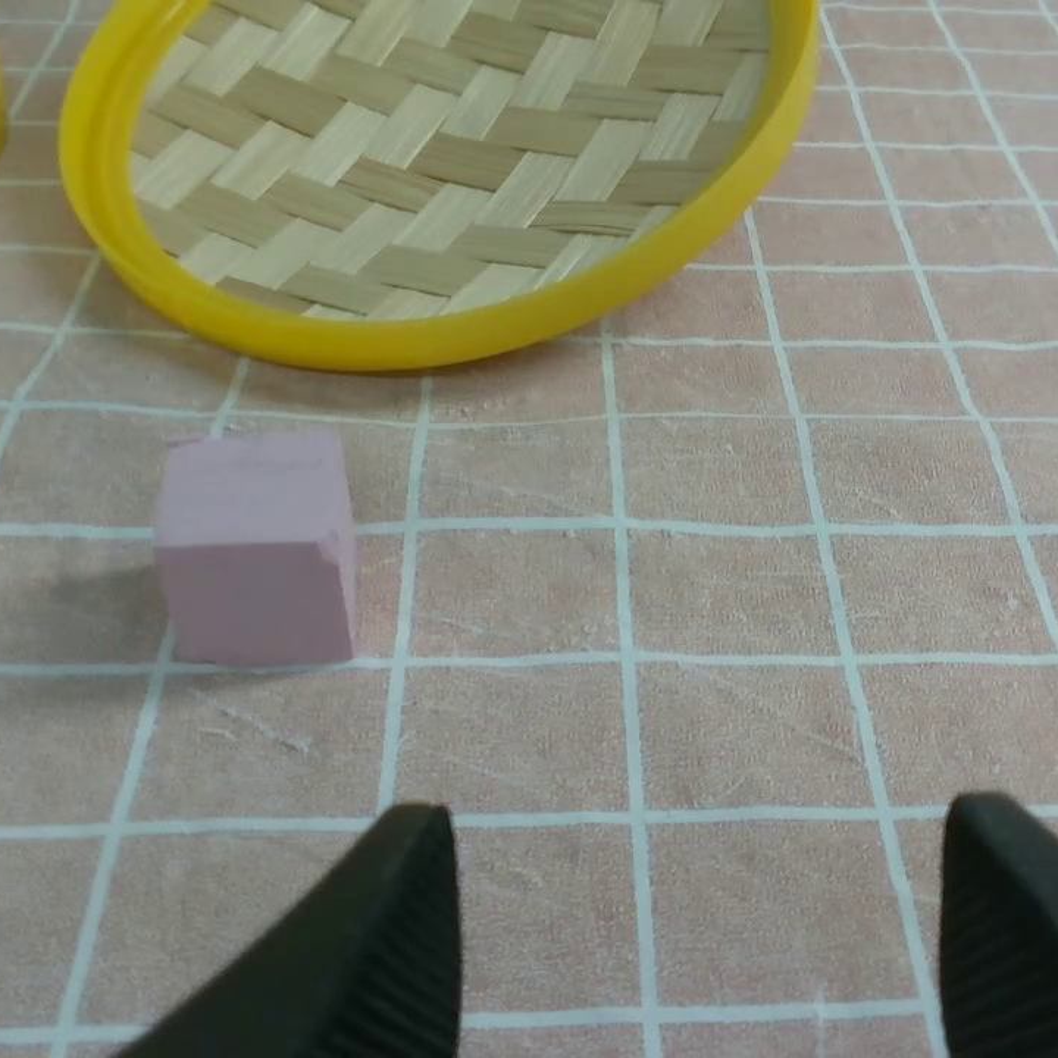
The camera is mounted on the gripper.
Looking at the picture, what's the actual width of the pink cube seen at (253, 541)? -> Approximately 3.7 cm.
